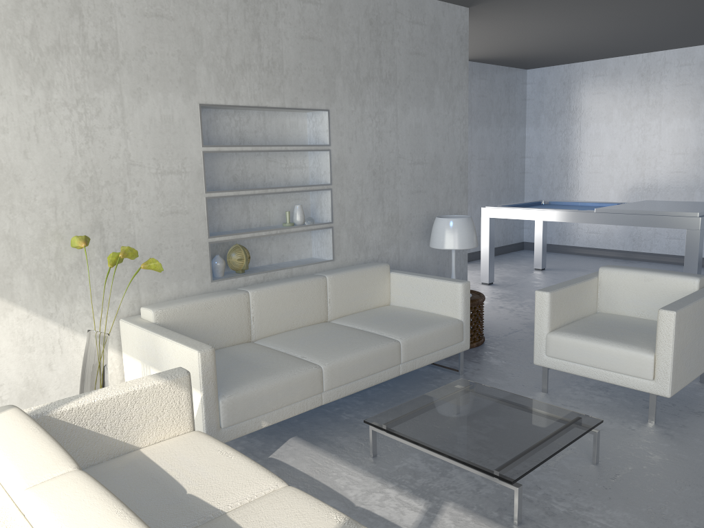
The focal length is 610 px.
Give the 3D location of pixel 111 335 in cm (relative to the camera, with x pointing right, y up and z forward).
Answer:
(-122, -36, 310)

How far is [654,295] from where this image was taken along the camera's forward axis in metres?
3.54

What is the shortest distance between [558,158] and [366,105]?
4.90 metres

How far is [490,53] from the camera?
22.9 feet

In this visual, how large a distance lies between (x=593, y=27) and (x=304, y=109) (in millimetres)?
3391

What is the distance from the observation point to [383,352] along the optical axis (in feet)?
10.7

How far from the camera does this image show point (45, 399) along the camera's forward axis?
291 centimetres

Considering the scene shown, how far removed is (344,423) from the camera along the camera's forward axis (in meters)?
3.17

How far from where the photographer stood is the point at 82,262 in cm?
296

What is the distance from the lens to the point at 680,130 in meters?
7.08

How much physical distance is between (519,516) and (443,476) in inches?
17.0

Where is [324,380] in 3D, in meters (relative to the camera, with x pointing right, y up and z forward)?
(-0.14, -0.57, 3.00)

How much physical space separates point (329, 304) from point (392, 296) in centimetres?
56

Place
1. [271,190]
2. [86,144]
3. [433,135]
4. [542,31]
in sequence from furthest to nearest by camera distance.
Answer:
[542,31] > [433,135] > [271,190] > [86,144]

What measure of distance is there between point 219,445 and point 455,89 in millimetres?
3558

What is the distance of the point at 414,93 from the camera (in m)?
4.46

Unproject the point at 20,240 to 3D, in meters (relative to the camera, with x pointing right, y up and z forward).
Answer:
(-1.50, 0.10, 2.76)

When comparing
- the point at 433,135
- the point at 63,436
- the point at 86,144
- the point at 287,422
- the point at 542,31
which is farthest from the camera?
the point at 542,31

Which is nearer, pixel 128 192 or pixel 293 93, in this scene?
pixel 128 192

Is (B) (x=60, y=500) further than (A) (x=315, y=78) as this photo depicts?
No

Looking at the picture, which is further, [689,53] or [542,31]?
[689,53]

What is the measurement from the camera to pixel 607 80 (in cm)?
761

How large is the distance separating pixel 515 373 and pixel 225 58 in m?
2.55
